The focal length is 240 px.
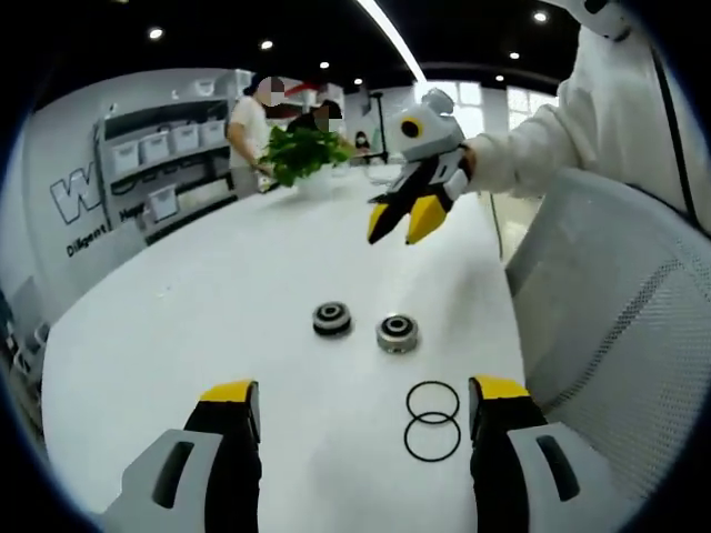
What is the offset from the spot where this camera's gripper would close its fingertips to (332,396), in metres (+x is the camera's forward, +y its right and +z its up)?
(0.064, -0.027, -0.048)

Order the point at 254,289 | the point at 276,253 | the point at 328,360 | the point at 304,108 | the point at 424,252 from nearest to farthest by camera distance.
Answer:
the point at 328,360
the point at 254,289
the point at 424,252
the point at 276,253
the point at 304,108

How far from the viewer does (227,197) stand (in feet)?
7.026

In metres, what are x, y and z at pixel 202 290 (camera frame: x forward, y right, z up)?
(0.349, -0.279, -0.033)

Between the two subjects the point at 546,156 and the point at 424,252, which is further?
the point at 424,252

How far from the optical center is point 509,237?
208.5cm

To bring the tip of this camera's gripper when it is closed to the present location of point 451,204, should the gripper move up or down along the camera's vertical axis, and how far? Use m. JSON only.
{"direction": "up", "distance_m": 0.124}

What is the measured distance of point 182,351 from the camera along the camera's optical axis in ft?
0.730

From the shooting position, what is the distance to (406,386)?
7.20 inches

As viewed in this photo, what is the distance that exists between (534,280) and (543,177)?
16.2 cm

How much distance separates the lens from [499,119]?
3447mm

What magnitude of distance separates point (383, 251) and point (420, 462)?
334 mm

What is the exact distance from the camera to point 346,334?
245 millimetres

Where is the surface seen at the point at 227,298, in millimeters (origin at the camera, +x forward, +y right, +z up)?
(322, -207, -41)

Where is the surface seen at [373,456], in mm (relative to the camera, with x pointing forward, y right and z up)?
(131, 10, -133)

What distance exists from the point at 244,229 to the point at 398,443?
0.665 meters

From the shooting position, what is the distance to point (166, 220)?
1.537m

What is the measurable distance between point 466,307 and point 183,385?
34.0 cm

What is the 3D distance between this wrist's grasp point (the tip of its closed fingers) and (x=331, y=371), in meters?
0.100

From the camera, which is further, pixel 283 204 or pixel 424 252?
pixel 283 204

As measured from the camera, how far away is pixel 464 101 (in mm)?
3594

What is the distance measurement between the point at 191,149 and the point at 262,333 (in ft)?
7.375

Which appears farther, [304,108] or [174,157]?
[304,108]

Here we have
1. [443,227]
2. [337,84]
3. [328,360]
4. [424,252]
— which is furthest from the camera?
[337,84]

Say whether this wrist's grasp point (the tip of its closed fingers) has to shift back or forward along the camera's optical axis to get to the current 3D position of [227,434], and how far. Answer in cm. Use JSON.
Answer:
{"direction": "back", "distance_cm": 5.7}

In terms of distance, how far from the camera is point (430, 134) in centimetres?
22.1

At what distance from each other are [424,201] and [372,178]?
1054mm
